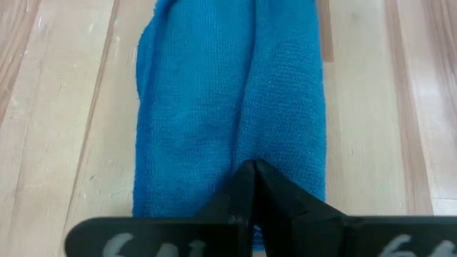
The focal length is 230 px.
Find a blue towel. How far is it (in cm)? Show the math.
Position in the image: (230, 90)
Edge pixels: (139, 108), (324, 108)
Size in the image = 324 − 139 = 185 px
Actual size ≈ 8.3 cm
Distance = focal length × actual size / size in the image = 230 × 8.3 / 185 = 10.3 cm
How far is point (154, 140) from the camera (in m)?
0.10
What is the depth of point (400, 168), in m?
0.12
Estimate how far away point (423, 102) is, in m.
0.13
